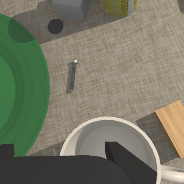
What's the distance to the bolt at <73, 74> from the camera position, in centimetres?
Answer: ~31.7 centimetres
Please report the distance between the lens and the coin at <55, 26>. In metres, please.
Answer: ~0.341 metres
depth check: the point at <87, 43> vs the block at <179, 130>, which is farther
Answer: the point at <87, 43>
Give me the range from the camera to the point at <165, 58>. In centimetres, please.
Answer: ~31.2 centimetres
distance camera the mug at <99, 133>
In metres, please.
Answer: ~0.299 metres
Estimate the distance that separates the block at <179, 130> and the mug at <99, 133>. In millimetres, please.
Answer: ~96 millimetres
